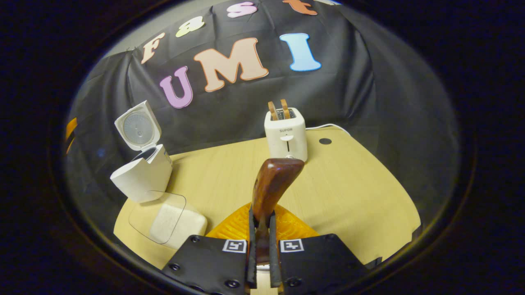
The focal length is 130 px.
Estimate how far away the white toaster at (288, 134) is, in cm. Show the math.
Physical span ≈ 11.9 cm
Edge pixels: (266, 136), (305, 134)
Apparent span = √((305 - 266)² + (136 - 134)²) = 39 px
Depth = focal length × physical span / apparent span = 130 × 11.9 / 39 = 39.7 cm
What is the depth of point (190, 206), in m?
0.34
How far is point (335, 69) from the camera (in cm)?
50.5
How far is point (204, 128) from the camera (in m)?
0.78
